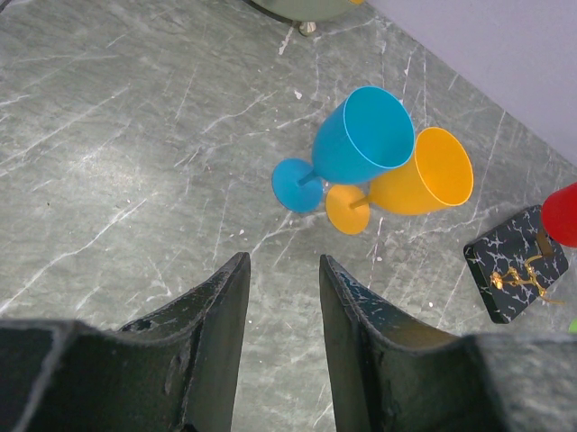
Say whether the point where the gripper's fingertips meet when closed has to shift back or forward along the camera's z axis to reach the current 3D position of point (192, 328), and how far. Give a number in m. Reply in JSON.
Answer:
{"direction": "back", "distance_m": 0.075}

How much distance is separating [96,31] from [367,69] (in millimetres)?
397

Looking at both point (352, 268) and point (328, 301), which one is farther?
point (352, 268)

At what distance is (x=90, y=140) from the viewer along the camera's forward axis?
1.178 feet

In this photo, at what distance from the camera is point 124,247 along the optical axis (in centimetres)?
35.0

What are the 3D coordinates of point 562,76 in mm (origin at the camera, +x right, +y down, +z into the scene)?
(518, -269, 659)

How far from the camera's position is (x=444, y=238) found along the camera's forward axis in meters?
0.570

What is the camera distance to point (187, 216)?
15.21 inches

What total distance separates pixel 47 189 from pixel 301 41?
0.398 m

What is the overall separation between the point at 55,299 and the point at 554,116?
0.937 meters

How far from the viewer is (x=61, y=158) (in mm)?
343

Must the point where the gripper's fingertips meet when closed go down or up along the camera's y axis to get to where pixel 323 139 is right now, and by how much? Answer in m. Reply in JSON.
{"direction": "up", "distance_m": 0.095}

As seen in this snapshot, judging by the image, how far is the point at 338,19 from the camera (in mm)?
580

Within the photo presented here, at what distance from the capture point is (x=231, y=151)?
43.0cm

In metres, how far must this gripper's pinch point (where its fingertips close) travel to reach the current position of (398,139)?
0.248

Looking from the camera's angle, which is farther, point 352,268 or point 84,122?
point 352,268

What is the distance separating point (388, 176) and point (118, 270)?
0.943 feet

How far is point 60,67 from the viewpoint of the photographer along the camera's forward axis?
0.363 metres

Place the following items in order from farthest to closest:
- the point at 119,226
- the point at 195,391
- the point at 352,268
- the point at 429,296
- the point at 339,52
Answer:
1. the point at 339,52
2. the point at 429,296
3. the point at 352,268
4. the point at 119,226
5. the point at 195,391

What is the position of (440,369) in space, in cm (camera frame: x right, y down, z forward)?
(1.7, 1.7, 3.9)

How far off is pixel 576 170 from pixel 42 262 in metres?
1.075

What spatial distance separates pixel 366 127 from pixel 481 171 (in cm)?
40.9

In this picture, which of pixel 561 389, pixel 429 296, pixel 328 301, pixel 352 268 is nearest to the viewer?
pixel 561 389

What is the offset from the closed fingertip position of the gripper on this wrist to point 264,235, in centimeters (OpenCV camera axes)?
(-2.9, 0.2, 27.4)

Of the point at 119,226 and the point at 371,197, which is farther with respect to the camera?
the point at 371,197

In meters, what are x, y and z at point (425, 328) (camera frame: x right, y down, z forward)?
(0.030, 0.024, 0.077)

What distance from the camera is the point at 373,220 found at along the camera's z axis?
509mm
